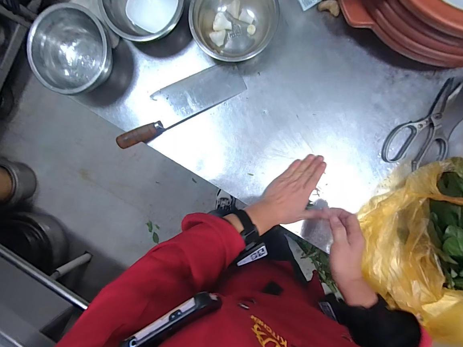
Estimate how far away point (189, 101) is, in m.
0.481
